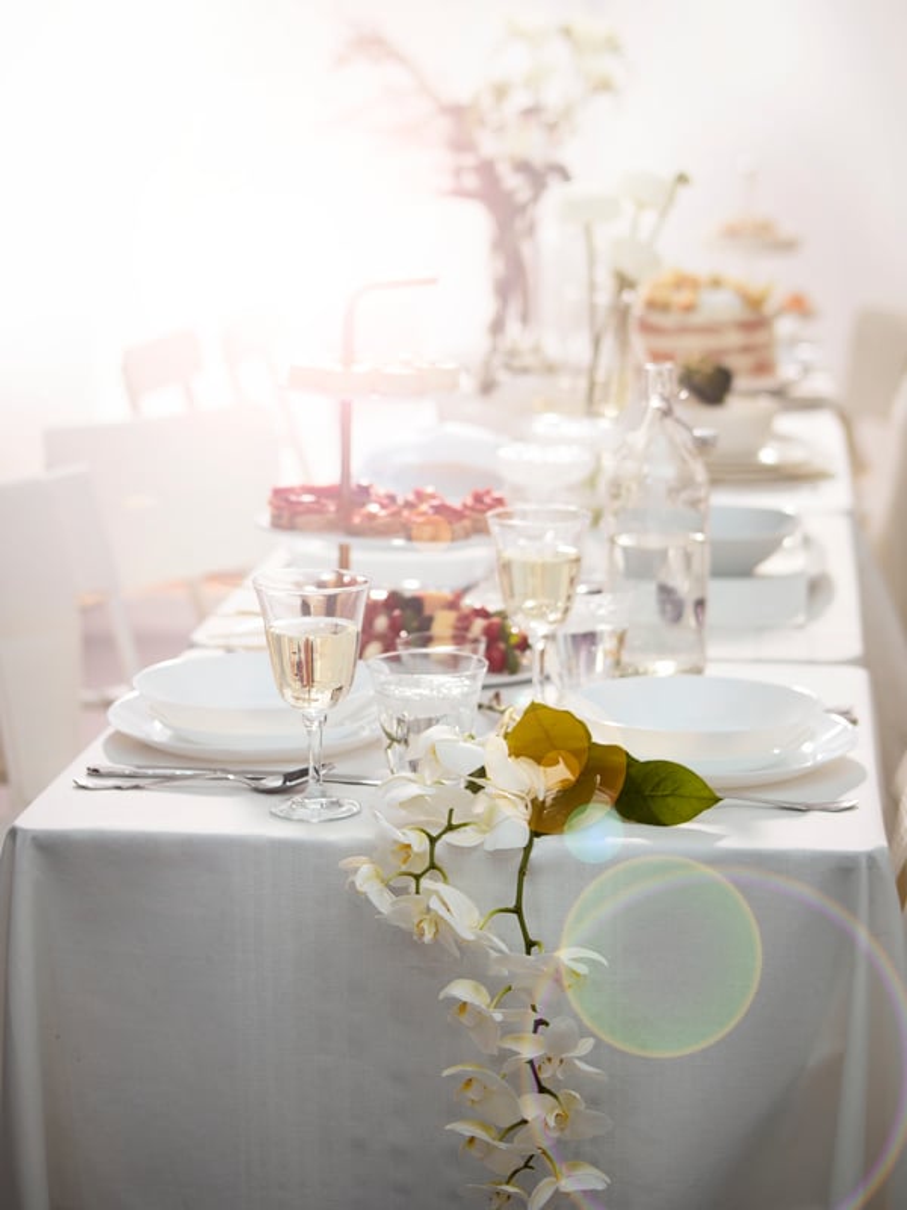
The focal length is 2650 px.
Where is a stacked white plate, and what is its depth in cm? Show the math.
Position in the image: (715, 725)
Edge pixels: (567, 704), (851, 743)
Size in pixels = √((851 - 567)² + (743 - 704)²) = 287 px
Physical size ≈ 24.0 cm
Depth = focal length × physical size / size in pixels = 2650 × 24.0 / 287 = 221.6 cm
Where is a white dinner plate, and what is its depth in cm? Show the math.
Position in the image: (235, 744)
Edge pixels: (111, 723), (374, 738)
Size in pixels = √((374 - 111)² + (738 - 723)²) = 263 px
Physical size ≈ 22.2 cm
Depth = focal length × physical size / size in pixels = 2650 × 22.2 / 263 = 223.7 cm
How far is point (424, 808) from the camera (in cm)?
194.8
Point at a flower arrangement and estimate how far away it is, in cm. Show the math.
Position in the image: (446, 915)
Edge pixels: (510, 716), (519, 1197)
Size in pixels = √((519 - 510)² + (1197 - 716)²) = 481 px
Physical size ≈ 35.4 cm
Depth = focal length × physical size / size in pixels = 2650 × 35.4 / 481 = 195.0 cm
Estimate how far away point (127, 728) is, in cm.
225.5
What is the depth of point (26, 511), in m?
3.06
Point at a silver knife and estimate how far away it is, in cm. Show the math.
Position in the image: (218, 772)
Edge pixels: (88, 769), (378, 778)
Size in pixels = √((378 - 88)² + (778 - 769)²) = 290 px
Physical size ≈ 24.0 cm
Depth = focal length × physical size / size in pixels = 2650 × 24.0 / 290 = 219.3 cm
